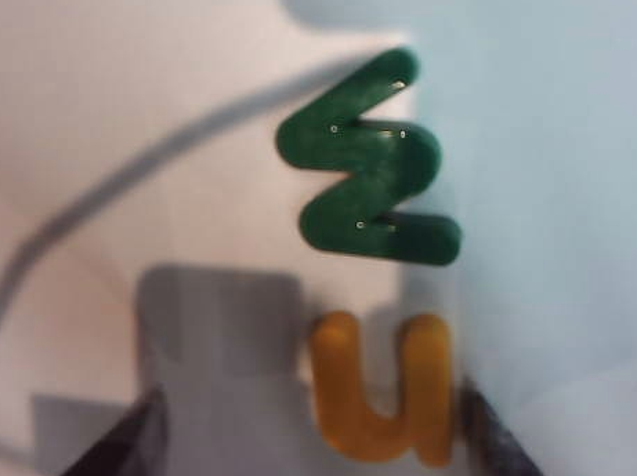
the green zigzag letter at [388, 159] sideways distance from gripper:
Right 1.1 cm
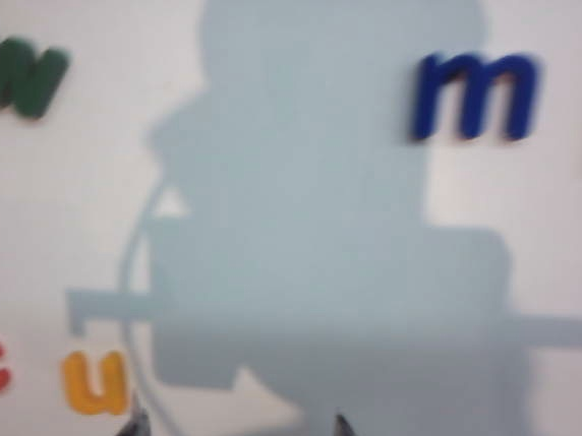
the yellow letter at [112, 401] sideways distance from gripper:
Left 5.7 cm
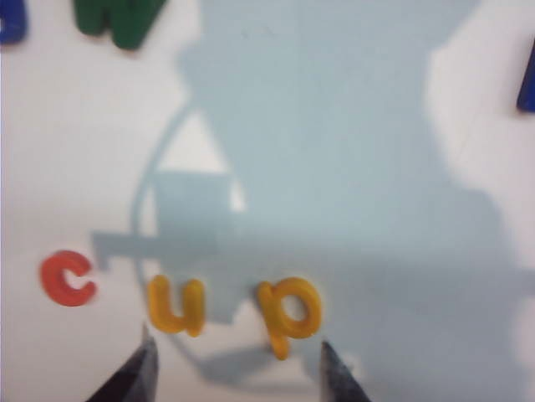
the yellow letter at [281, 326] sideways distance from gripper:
Right 1.2 cm
